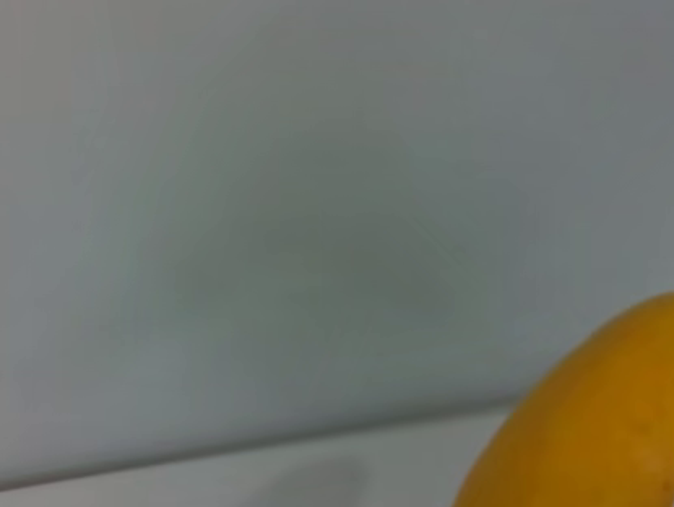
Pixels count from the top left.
* **depth reading for point (x=314, y=446):** 0.464 meters
* **camera depth of point (x=315, y=486):** 0.447 meters
* **distance from camera to point (x=132, y=472):** 0.423 meters
* **range to point (x=416, y=408):** 0.513 meters
* **line length point (x=114, y=478) to point (x=314, y=446):** 0.097 meters
* **point (x=216, y=455) depth from viewpoint:** 0.444 meters
